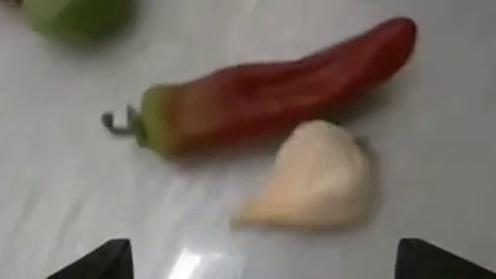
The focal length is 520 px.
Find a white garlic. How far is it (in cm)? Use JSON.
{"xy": [316, 179], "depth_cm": 21.2}
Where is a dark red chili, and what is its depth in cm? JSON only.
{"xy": [270, 87], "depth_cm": 22.5}
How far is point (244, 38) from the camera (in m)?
0.269
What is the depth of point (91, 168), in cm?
26.4
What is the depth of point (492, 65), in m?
0.245
